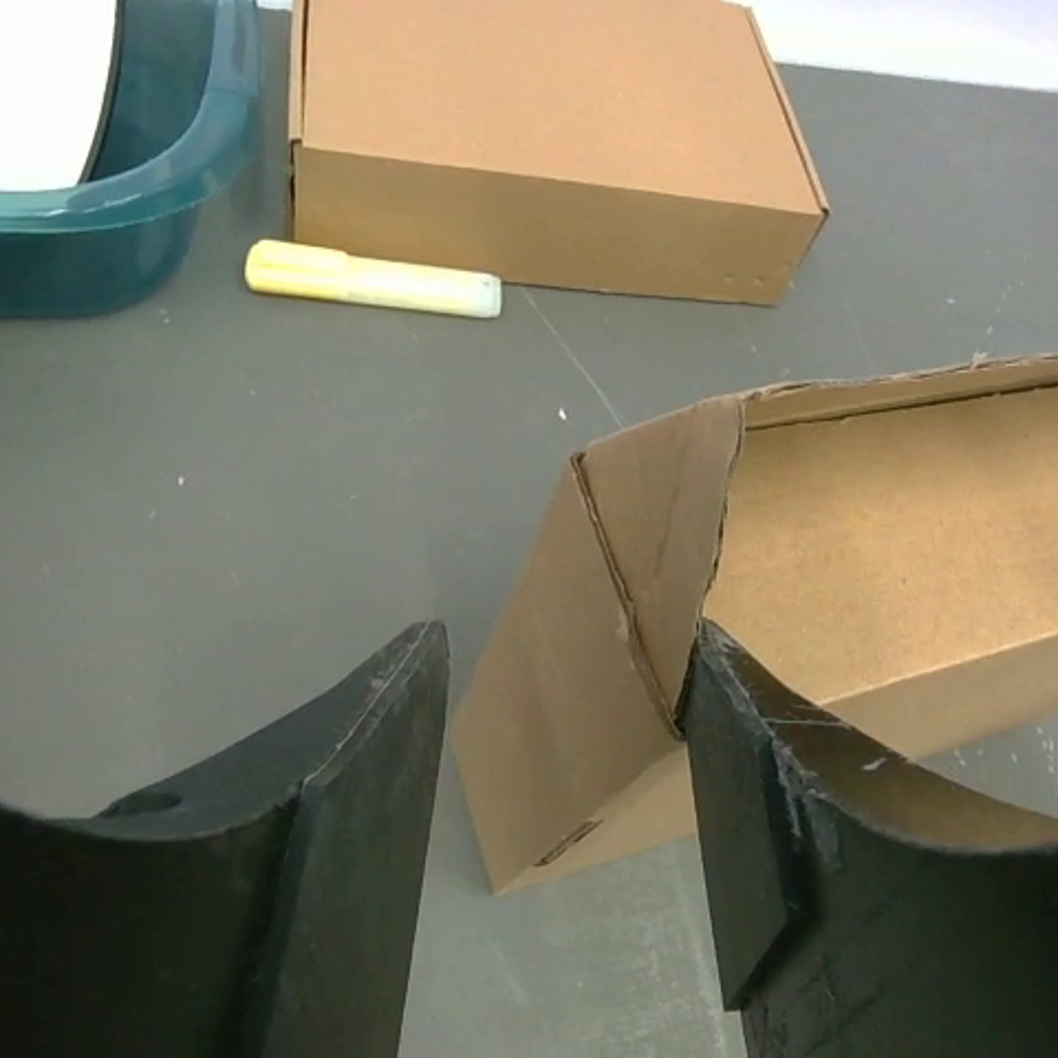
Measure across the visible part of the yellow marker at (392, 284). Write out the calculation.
Physical span ≈ 11.6 cm
Opposite edges: (248, 263), (501, 300)
Span in pixels = √((501 − 248)² + (300 − 263)²) = 256 px
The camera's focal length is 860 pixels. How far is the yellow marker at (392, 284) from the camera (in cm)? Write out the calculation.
Distance from the camera = focal length × physical span / span in pixels = 860 × 11.6 / 256 = 39.0 cm
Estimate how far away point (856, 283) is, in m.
0.51
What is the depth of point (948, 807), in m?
0.07
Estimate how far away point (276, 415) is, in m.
0.37
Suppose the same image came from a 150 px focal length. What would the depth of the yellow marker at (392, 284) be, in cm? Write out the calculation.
Distance from the camera = focal length × physical span / span in pixels = 150 × 11.6 / 256 = 6.8 cm
